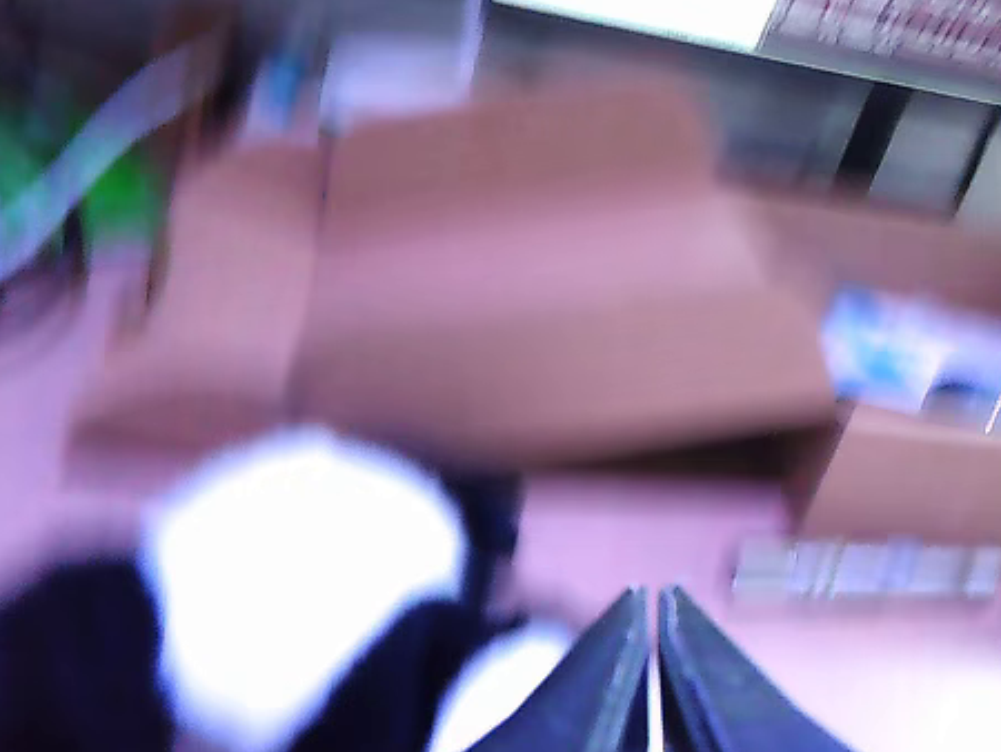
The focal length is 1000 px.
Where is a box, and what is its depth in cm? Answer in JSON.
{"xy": [521, 219], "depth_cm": 51.0}
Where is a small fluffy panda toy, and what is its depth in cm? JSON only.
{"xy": [294, 621], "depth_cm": 23.0}
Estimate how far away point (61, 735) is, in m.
0.221
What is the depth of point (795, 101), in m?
0.695
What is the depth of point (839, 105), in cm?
70.1
